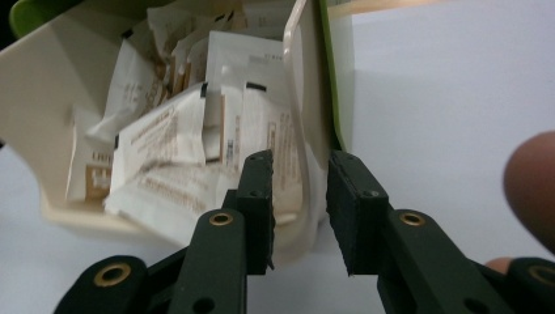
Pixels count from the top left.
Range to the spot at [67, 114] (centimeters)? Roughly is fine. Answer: Roughly 12 centimeters
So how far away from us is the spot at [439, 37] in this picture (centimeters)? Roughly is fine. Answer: Roughly 25 centimeters
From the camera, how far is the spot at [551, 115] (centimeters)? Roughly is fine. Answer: Roughly 17 centimeters
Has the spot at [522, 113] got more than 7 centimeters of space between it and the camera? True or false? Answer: True
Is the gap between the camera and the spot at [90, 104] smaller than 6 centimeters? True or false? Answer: False
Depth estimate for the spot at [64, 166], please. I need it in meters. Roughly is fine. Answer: Roughly 0.11 meters
